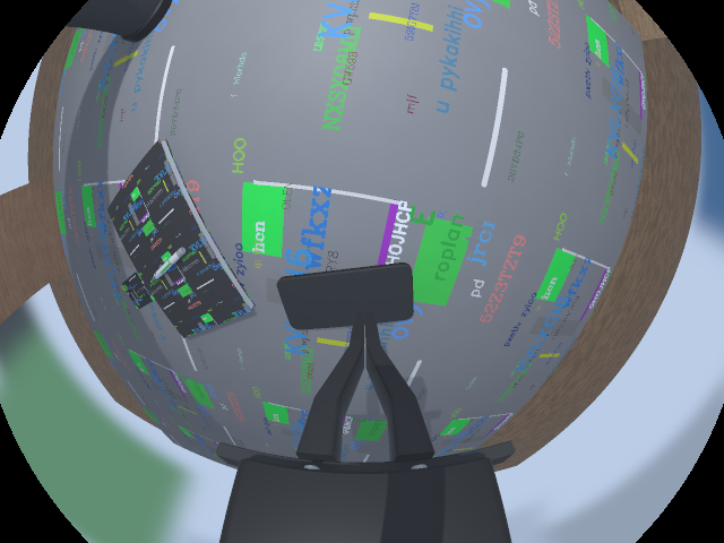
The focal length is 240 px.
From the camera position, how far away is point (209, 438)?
498mm

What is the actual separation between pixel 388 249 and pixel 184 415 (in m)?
0.690

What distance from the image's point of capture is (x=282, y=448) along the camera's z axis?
0.465 metres

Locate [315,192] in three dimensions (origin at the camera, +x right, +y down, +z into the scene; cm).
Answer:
(-4.3, -7.2, 21.0)

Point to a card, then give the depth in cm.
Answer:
[137, 291], 26.3 cm

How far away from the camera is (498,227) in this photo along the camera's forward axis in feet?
0.723

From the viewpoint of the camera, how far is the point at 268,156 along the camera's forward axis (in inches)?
7.61

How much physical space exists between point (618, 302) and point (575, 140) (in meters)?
2.472

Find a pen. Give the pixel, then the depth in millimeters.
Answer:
(169, 264), 219 millimeters

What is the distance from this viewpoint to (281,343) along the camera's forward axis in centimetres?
29.2

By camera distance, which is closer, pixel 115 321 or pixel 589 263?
pixel 589 263

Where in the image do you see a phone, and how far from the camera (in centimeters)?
[347,295], 24.8 centimeters

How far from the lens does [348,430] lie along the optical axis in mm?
397

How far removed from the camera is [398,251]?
234 millimetres

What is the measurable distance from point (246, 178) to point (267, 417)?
0.432 meters

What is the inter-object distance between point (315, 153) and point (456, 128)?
13.1 cm

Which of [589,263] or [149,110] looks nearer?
[149,110]

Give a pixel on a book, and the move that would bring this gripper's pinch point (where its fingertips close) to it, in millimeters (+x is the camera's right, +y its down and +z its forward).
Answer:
(165, 227), offset (-228, -82, 67)

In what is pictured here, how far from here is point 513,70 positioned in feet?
0.474

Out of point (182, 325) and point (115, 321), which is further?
point (115, 321)

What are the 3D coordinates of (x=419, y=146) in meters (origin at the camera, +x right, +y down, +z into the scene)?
(0.051, -0.111, 0.189)
